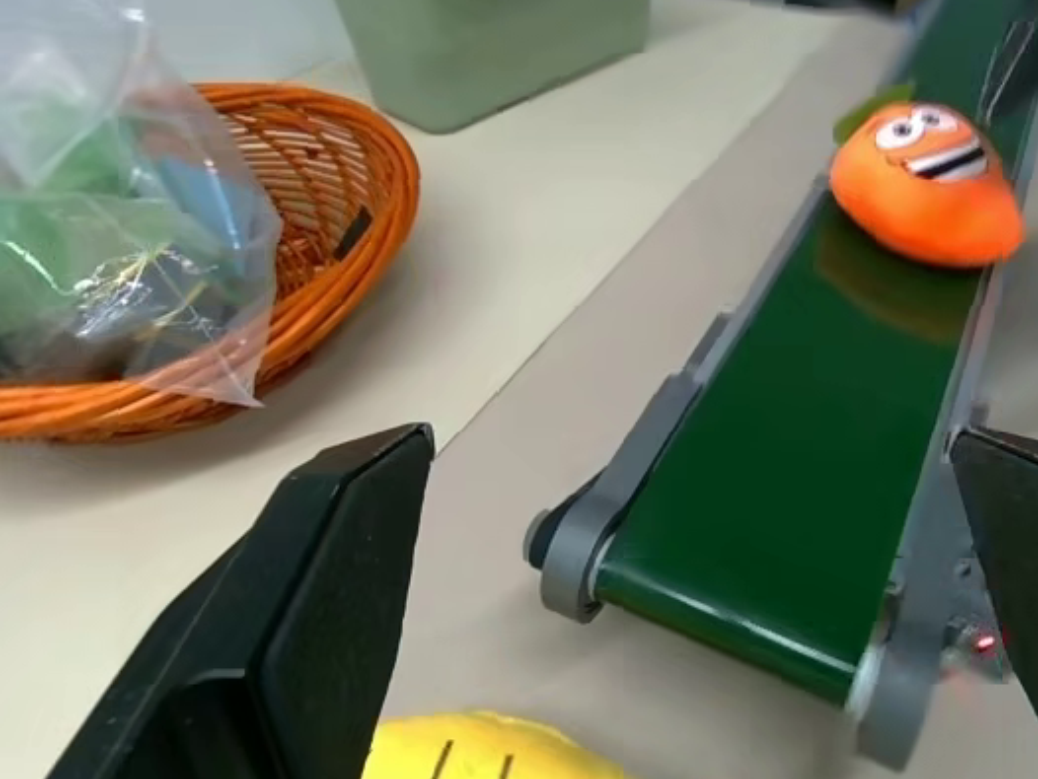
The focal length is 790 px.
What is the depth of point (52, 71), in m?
0.280
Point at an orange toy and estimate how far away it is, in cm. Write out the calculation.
Pixel: (924, 186)
Edge pixels: (863, 123), (999, 259)
Apparent size = √((999 − 863)² + (259 − 123)²) = 192 px
Physical size ≈ 8.5 cm
Distance from the camera = focal length × physical size ÷ apparent size = 790 × 8.5 ÷ 192 = 35.0 cm
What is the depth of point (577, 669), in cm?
27.0
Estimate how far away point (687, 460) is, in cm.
25.7
